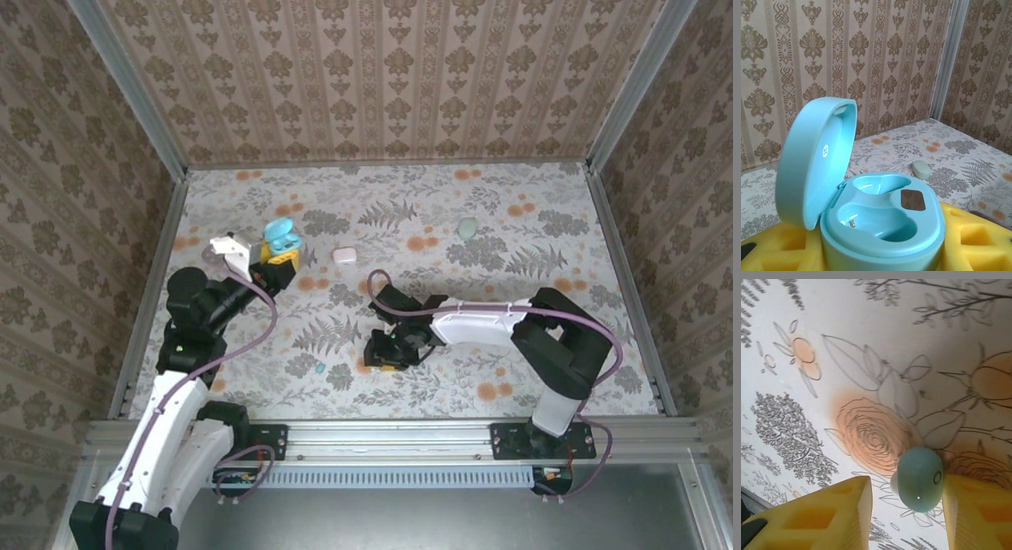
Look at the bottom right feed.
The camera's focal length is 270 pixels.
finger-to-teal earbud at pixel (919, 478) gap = 10 mm
